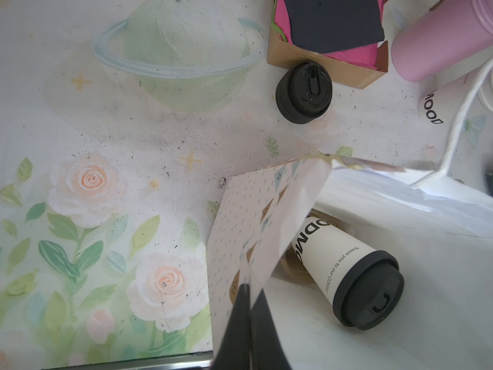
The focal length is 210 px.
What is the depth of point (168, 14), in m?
0.34
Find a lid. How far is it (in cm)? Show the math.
Pixel: (304, 88)
Edge pixels: (289, 70), (319, 115)
Apparent size = sqrt((319 - 289)^2 + (115 - 70)^2) = 54 px
Actual size ≈ 8.5 cm
Distance = focal length * actual size / apparent size = 210 * 8.5 / 54 = 33.1 cm
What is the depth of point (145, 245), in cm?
30.3
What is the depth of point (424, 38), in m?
0.39
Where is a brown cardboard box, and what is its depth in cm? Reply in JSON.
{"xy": [284, 55], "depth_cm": 35.1}
